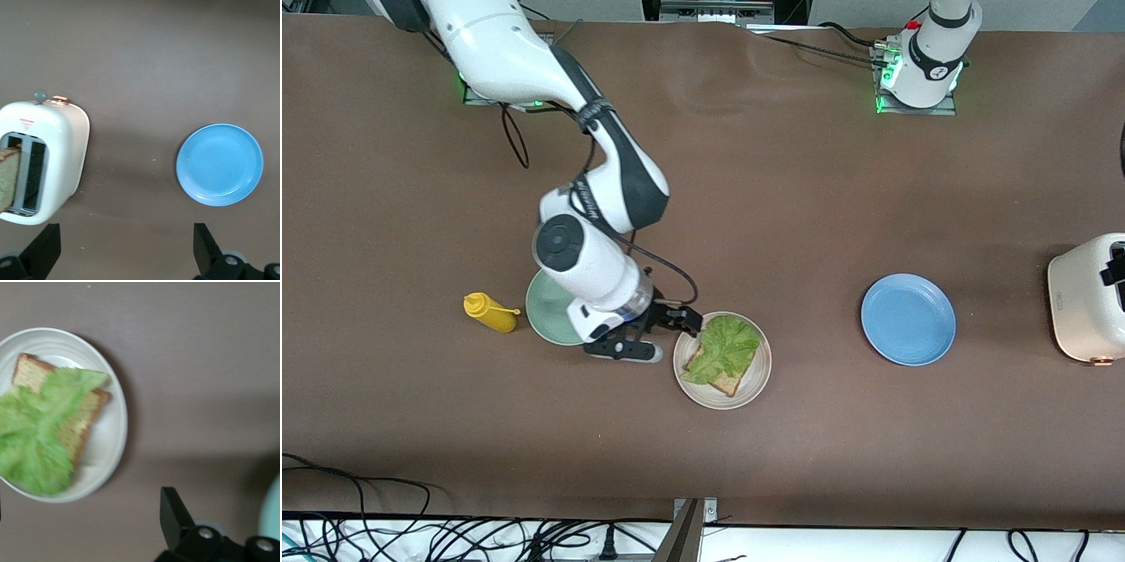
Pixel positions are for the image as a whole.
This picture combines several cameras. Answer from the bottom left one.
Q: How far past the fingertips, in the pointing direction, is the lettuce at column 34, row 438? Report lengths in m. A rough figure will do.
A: approximately 0.14 m
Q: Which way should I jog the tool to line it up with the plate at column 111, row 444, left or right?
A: right
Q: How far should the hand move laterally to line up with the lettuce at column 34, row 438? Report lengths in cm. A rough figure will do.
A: left by 6 cm
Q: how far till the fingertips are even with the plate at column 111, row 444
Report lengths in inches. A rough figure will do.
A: approximately 6 in
